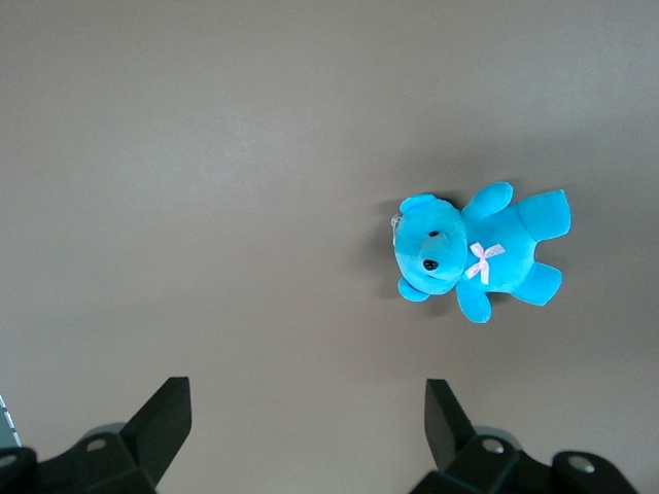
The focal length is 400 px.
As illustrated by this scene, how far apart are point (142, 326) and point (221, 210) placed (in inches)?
8.46

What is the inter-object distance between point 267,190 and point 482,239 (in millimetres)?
265

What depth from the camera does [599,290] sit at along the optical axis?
19.78 inches

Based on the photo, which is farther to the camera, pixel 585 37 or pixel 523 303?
pixel 523 303

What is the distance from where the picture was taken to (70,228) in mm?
545

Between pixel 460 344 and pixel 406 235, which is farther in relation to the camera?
pixel 460 344

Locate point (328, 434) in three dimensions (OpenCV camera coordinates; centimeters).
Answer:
(-0.5, 27.3, 59.6)

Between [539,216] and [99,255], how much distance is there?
55.8cm

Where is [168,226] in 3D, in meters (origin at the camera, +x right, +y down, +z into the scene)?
(-0.220, -0.034, 0.534)

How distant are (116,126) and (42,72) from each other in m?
0.11

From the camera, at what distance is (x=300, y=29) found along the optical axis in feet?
1.49

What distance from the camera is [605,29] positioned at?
0.43m

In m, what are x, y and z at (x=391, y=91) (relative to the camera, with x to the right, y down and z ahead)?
(0.069, -0.188, 0.463)

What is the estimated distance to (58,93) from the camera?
49.8 cm

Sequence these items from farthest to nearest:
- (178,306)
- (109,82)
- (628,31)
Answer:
(178,306) > (109,82) > (628,31)

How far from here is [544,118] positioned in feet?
1.49

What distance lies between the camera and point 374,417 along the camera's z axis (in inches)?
22.79

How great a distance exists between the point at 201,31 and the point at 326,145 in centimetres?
19.7

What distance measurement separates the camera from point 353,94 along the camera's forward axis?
1.531 ft

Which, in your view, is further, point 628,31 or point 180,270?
point 180,270

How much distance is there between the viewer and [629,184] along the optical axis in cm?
46.6

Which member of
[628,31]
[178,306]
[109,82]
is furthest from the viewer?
[178,306]

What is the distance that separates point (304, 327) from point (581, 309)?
0.36 meters
